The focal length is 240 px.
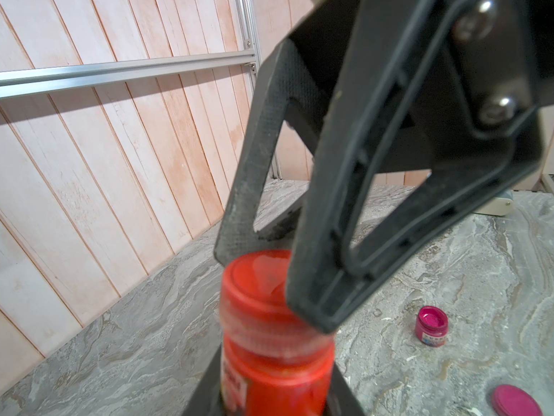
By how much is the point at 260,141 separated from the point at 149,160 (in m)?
0.524

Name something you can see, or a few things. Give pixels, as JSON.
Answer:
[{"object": "red paint jar", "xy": [275, 369]}]

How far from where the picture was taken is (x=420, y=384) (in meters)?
0.263

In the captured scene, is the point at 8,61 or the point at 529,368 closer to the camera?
the point at 529,368

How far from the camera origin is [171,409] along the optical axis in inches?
11.24

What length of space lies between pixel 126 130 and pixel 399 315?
569 mm

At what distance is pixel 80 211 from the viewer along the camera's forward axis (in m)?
0.424

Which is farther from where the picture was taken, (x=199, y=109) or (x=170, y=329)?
(x=199, y=109)

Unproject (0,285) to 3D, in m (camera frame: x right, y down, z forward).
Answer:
(-0.415, 0.108, 0.346)

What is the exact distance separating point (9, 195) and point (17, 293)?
144 mm

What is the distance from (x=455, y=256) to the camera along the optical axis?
40.6 cm

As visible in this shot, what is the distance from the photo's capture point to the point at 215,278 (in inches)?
18.50

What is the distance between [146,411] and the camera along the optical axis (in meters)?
0.288

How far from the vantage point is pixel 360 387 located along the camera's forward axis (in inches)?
10.65

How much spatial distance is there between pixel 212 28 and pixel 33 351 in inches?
28.79

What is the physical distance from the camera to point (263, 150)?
0.079 m

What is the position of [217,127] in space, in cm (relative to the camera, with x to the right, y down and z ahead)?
(-16.6, -20.7, 66.3)

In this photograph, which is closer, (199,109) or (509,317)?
(509,317)
